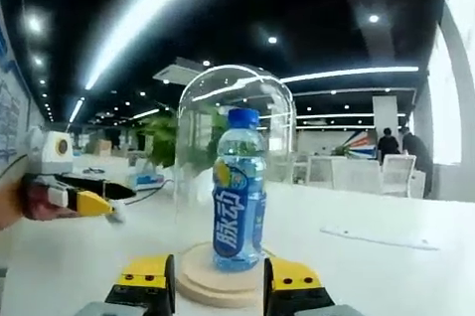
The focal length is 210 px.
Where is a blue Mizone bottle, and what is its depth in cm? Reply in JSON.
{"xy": [240, 195], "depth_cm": 23.6}
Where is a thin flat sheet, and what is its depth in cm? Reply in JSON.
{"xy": [380, 238], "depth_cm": 32.2}
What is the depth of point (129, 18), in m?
2.33
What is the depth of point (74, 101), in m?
4.63
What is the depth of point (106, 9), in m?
2.04
